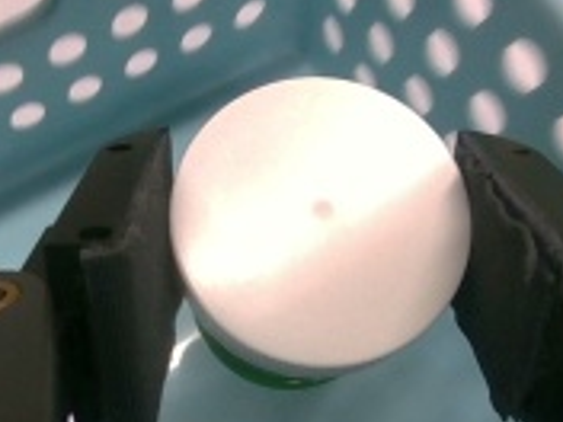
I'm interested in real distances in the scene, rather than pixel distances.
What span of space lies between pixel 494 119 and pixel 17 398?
3.93 inches

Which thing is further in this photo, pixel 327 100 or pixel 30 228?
pixel 30 228

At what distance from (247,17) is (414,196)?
8.7cm

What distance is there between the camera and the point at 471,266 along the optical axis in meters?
0.104

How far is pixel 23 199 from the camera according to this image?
0.174 meters

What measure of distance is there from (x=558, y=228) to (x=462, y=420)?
0.093 metres

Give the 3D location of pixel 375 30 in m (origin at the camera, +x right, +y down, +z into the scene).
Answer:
(0.020, -0.039, 0.154)

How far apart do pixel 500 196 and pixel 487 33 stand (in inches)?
1.56

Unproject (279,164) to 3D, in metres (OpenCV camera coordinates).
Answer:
(0.000, -0.007, 0.104)

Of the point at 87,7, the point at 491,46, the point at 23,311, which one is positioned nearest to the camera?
the point at 23,311

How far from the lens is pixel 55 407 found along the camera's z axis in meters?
0.063

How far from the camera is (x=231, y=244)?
0.100 meters

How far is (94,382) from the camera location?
8.3cm

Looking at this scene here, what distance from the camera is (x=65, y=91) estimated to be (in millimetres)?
161

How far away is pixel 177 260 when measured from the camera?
101 mm

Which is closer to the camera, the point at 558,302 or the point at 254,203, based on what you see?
the point at 558,302

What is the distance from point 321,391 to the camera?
162 millimetres

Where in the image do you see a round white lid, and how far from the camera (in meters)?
(318, 225), 0.101 meters
